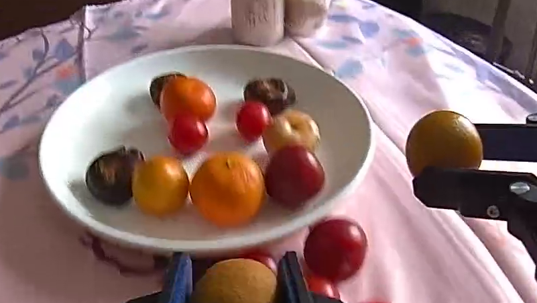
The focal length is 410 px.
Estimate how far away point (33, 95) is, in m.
0.42
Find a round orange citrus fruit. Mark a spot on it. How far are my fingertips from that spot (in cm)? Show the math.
Where the fingertips would meet: at (232, 271), depth ≈ 13.1 cm
Round orange citrus fruit: at (229, 183), depth ≈ 24.1 cm
Ahead = object depth − fingertip depth = 24.1 − 13.1 = 11.0 cm
Right of the fingertips ≈ -0.2 cm
Down from the fingertips ≈ -2.3 cm
Straight-line distance = √(ahead² + right² + down²) = √(11.0² + (-0.2)² + (-2.3)²) = 11.2 cm
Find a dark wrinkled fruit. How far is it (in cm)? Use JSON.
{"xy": [110, 174], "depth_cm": 27.0}
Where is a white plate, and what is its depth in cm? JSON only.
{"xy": [110, 113], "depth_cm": 35.5}
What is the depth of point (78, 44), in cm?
49.4
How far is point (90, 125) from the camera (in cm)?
33.7
